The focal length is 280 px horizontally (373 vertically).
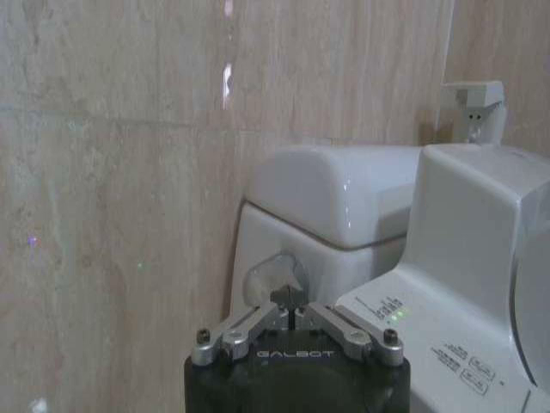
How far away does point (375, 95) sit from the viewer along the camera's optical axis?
0.558m

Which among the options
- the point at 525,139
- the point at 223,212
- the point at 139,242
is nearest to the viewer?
the point at 139,242

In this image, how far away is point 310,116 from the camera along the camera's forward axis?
43.6cm

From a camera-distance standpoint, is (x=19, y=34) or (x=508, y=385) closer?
(x=508, y=385)

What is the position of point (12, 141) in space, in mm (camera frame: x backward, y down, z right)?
(-212, -41, -204)

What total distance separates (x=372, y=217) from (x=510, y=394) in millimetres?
122

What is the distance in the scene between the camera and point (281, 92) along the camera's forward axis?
15.29 inches

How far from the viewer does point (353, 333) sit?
0.134 metres

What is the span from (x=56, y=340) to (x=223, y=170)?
201mm

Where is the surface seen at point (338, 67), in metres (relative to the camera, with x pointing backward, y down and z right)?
(-0.464, -0.182, 0.099)

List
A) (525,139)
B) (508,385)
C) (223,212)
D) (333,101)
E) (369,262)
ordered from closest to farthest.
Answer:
(508,385)
(369,262)
(223,212)
(333,101)
(525,139)

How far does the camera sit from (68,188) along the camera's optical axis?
0.238m

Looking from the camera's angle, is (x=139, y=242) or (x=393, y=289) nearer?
(x=393, y=289)

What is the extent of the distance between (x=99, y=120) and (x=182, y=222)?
109mm

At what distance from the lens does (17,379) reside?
0.758ft

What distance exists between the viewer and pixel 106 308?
270 mm

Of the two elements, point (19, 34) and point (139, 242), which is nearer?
point (19, 34)

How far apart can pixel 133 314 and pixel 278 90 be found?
10.70 inches

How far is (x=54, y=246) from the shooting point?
0.777 feet

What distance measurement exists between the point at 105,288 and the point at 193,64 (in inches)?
7.57

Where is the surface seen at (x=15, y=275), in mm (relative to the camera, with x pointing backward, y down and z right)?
(-222, 38, -212)

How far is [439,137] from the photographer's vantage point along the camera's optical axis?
77.3 cm
